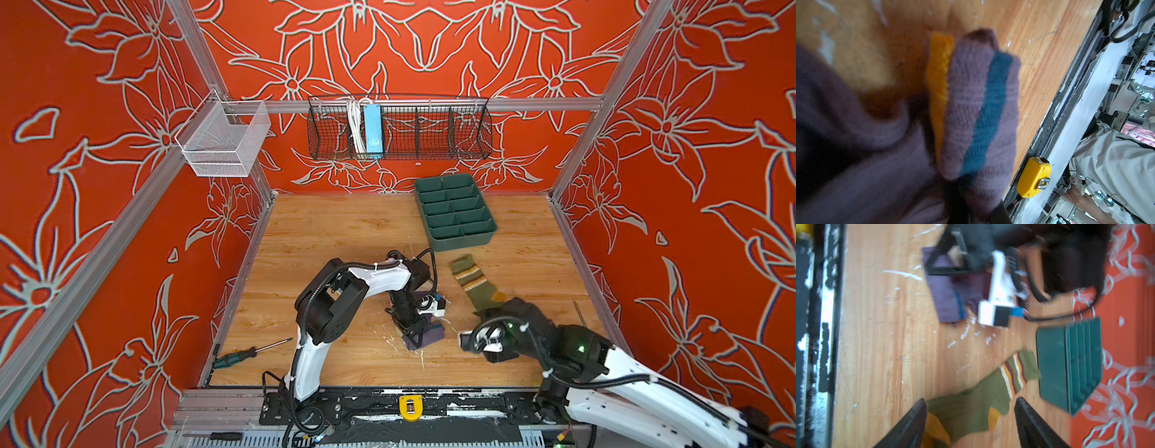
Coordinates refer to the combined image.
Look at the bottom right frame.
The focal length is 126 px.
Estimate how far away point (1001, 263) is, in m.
0.145
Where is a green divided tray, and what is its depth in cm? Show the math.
Pixel: (1068, 364)
Edges: (1068, 324), (1074, 417)
Span in the image = sqrt((1074 - 1068)^2 + (417 - 324)^2) = 93 px
True span: about 23.6 cm
Distance from the camera = focal length * true span / span in the image = 126 * 23.6 / 93 = 32.0 cm
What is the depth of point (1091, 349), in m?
0.480
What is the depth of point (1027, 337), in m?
0.358
